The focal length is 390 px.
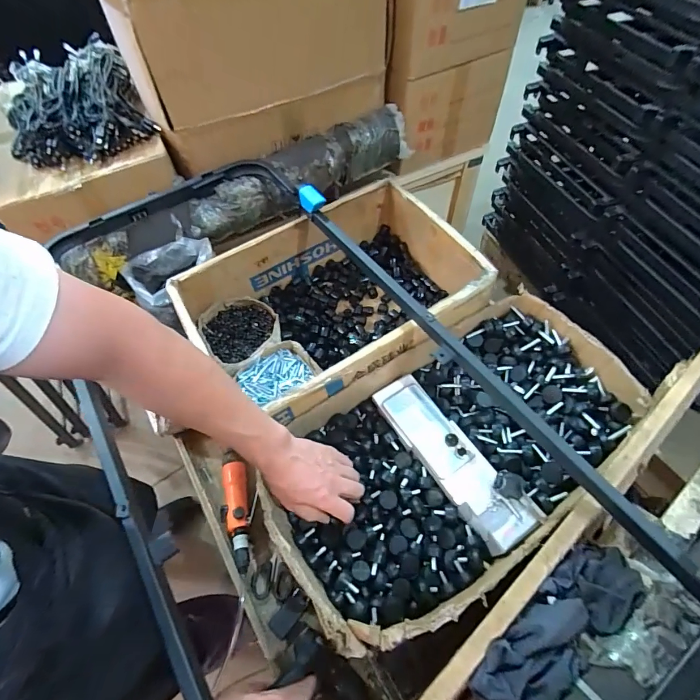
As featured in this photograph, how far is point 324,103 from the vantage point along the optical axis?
0.929 m

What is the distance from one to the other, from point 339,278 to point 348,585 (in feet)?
2.039

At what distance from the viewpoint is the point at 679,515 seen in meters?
0.527

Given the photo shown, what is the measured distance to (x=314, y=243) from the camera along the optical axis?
841 millimetres

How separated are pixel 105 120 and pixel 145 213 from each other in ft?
0.706

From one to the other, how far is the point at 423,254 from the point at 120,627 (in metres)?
0.818

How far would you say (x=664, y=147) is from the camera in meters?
0.973

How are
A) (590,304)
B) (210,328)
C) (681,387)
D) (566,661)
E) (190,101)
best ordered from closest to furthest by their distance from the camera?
(566,661)
(681,387)
(210,328)
(190,101)
(590,304)

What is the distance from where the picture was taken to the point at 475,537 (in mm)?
561

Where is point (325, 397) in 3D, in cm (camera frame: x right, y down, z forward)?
(-3.9, 7.7, 62.7)

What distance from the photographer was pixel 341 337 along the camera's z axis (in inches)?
32.28

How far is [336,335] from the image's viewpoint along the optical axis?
2.702 ft

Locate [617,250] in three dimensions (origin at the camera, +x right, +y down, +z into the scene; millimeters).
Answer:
(798, -296, 1161)

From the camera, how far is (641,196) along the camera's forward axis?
1.066 meters

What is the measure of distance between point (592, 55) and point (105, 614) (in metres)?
1.690

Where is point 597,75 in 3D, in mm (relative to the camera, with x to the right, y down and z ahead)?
(727, -805, 1142)

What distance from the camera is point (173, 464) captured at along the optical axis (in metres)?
1.438

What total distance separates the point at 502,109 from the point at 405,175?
54.1 centimetres

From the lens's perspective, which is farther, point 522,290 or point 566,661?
point 522,290

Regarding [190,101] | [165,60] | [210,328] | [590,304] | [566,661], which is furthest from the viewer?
[590,304]

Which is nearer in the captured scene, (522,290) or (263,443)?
(263,443)

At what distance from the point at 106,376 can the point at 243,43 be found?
83.6 cm
